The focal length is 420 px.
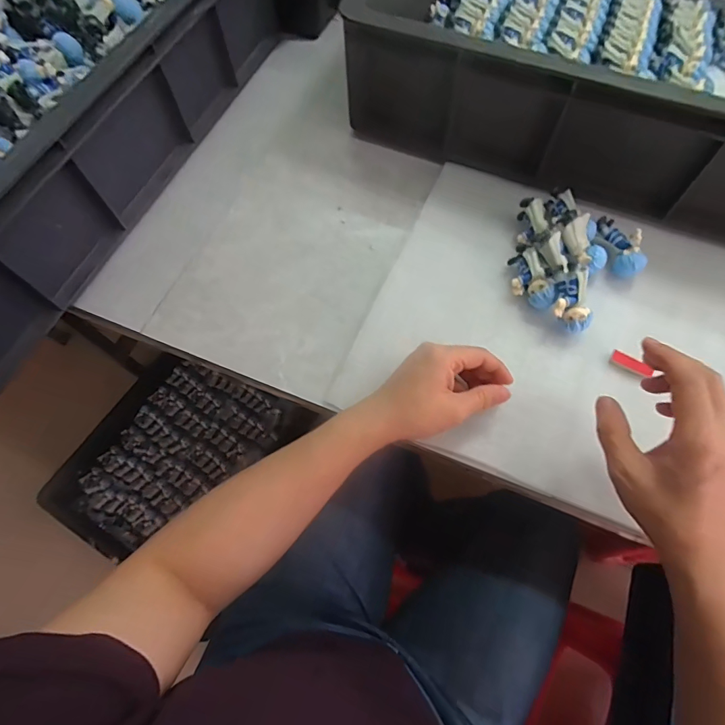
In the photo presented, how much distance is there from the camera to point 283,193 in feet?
1.575

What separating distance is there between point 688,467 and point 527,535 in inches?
13.73

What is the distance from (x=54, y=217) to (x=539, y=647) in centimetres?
64.4

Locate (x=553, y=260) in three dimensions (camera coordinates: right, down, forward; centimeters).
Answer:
(17.5, -9.2, 38.8)

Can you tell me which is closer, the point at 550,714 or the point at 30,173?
the point at 30,173

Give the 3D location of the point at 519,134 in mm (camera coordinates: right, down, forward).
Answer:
(159, -228, 436)

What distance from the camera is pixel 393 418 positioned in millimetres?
316

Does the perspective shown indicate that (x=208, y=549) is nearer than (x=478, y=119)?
Yes

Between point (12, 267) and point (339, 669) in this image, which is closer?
point (339, 669)

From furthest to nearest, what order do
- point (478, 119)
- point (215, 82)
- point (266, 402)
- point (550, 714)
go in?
point (266, 402) > point (550, 714) > point (215, 82) > point (478, 119)

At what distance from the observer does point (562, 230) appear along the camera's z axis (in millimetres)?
399

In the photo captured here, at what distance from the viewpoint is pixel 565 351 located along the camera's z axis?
388 millimetres

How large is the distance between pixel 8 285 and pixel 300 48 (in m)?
0.466

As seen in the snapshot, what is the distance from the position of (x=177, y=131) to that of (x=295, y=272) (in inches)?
8.24

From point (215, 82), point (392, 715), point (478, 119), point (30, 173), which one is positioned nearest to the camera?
point (392, 715)

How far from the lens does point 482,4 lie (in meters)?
0.573

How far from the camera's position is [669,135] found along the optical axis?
0.382m

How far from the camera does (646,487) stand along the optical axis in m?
0.251

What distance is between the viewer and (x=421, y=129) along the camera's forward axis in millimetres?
470

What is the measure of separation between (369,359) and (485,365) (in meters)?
0.105

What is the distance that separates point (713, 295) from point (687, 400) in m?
0.230

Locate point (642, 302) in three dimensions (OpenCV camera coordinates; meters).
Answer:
(0.273, -0.057, 0.407)

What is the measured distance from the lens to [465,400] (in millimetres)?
323
